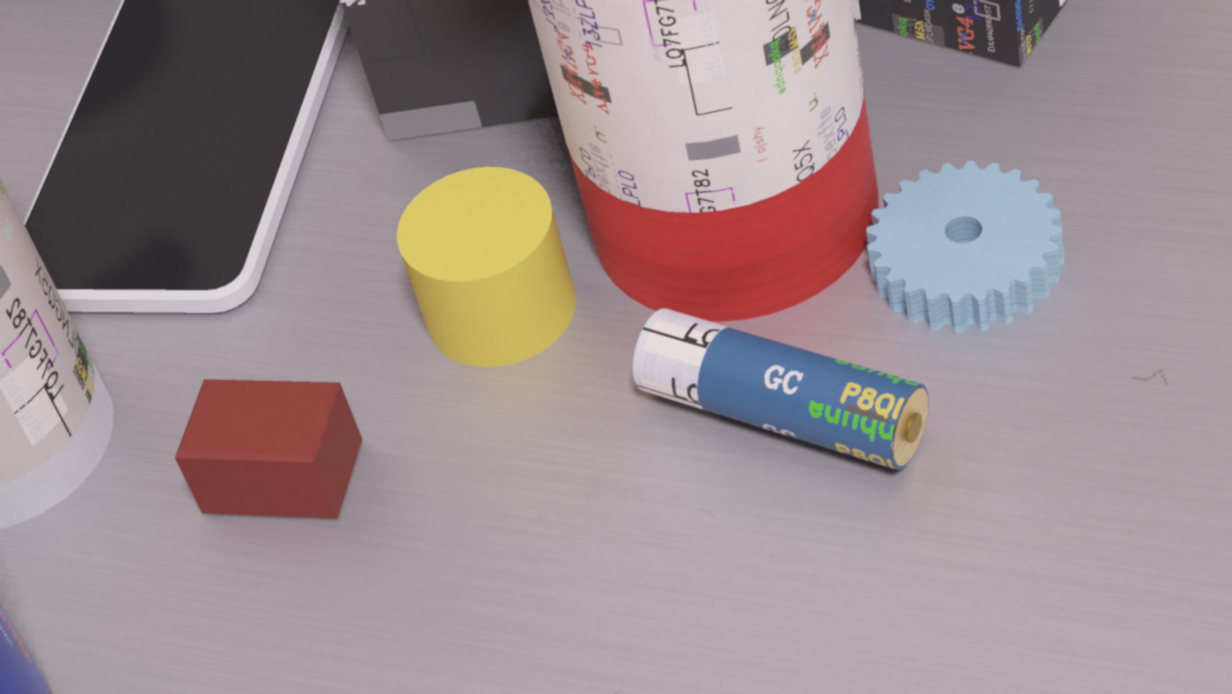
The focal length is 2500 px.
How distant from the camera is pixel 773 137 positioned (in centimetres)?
59.0

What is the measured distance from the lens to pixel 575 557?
59.1 centimetres

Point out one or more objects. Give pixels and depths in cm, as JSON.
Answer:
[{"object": "battery", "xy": [781, 387], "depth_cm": 58.9}, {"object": "block", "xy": [269, 448], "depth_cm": 59.9}]

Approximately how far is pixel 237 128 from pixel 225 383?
0.113 m

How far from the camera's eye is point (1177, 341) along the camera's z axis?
1.976 feet

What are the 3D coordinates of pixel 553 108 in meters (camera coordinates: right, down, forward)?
(-0.017, -0.066, 0.692)

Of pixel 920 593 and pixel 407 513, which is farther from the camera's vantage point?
pixel 407 513

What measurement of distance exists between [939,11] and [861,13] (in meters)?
0.027

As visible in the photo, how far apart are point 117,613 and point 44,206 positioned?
0.143 m

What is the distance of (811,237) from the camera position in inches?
24.36

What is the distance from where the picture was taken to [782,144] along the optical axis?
0.593 meters

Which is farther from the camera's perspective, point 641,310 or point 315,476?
point 641,310

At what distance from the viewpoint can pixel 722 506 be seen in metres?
0.593

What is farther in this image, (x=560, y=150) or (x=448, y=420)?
(x=560, y=150)

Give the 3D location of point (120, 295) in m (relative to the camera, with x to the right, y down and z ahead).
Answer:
(-0.133, -0.014, 0.668)

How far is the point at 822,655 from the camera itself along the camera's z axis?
56.0 cm

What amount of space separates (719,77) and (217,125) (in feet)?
0.628

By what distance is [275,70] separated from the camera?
0.717 metres
